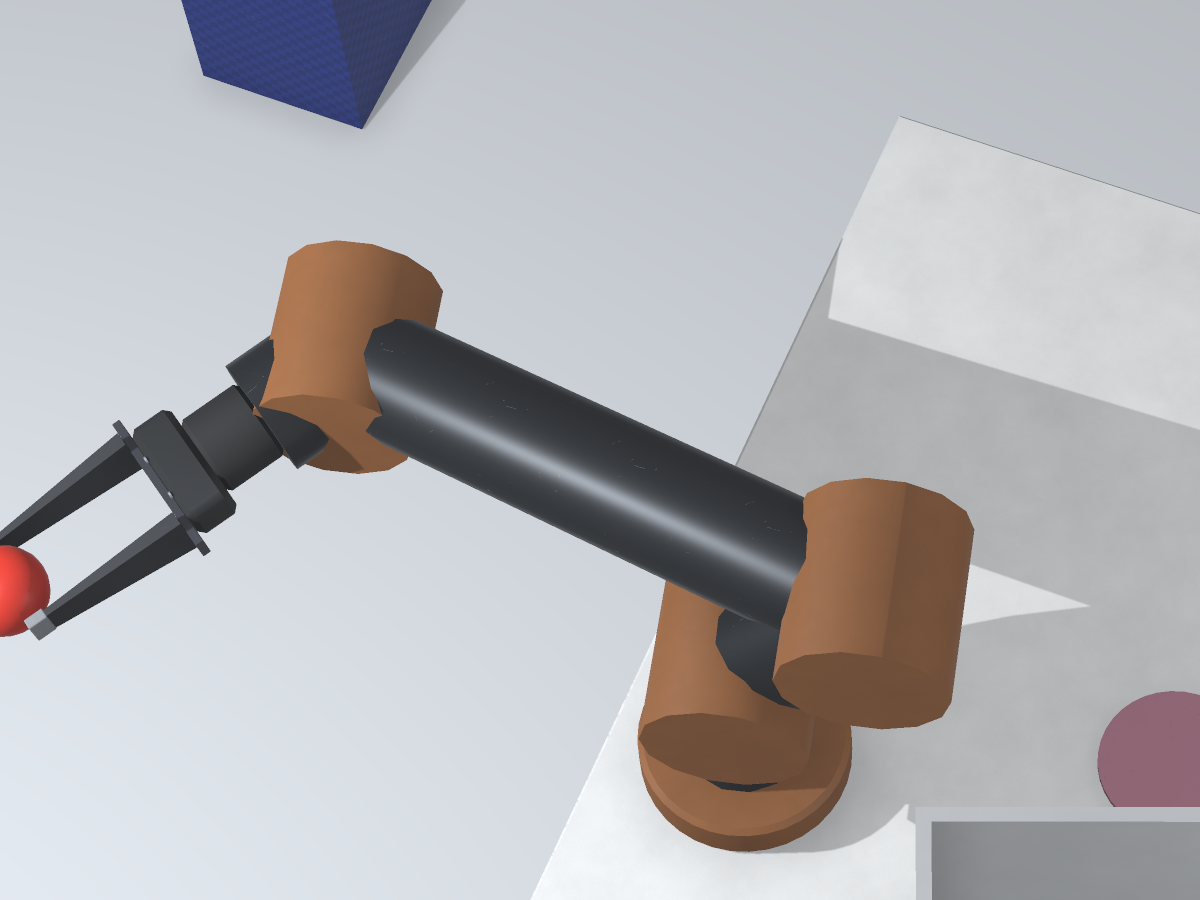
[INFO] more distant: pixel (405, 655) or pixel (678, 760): pixel (405, 655)
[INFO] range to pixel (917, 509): 2.4 m
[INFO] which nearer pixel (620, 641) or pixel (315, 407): pixel (315, 407)
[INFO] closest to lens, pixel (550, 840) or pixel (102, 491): pixel (102, 491)
